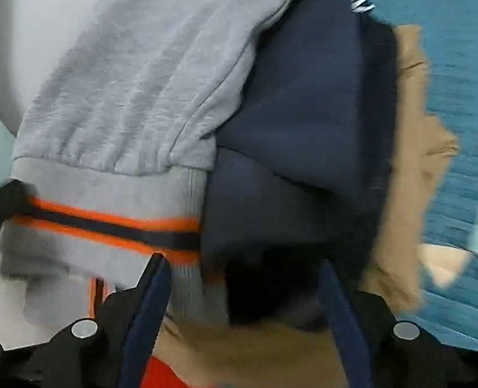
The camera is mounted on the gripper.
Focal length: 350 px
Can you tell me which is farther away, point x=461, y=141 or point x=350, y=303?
point x=461, y=141

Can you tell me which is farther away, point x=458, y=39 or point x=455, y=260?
point x=458, y=39

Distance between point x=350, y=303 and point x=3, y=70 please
roughly 0.333 metres

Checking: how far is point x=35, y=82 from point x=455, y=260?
roughly 0.384 metres

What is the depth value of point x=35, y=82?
roughly 0.286 metres

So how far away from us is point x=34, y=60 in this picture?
roughly 0.280 metres

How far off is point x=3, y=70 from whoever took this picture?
roughly 0.261 metres

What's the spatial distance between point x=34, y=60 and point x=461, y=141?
roughly 0.388 metres

